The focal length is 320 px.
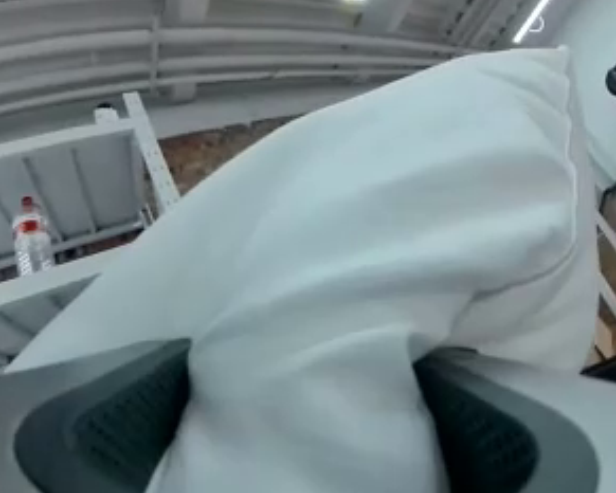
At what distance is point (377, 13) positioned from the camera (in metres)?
2.20

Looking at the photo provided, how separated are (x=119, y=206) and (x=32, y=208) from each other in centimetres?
43.3

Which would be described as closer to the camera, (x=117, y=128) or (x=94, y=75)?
(x=117, y=128)

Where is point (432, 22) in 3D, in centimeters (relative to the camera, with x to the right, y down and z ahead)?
(142.2, -241.6, 286.8)

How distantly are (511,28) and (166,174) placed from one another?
15.553 feet

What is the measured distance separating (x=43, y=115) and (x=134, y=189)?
987mm

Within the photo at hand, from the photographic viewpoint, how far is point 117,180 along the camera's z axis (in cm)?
105.5

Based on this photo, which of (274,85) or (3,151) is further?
(274,85)

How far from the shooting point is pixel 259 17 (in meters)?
1.89

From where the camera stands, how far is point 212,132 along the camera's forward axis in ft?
5.88

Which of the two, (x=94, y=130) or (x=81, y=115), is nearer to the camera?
(x=94, y=130)

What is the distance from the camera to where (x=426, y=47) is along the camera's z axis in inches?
98.94

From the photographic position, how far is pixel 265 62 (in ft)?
5.79

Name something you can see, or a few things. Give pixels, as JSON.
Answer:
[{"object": "white cushion", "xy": [333, 354]}]

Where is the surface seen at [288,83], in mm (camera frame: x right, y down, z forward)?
(-145, -1281, 2304)

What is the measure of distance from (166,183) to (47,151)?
409 millimetres

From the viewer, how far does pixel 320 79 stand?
8.384ft

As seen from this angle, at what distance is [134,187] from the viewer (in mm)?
1142
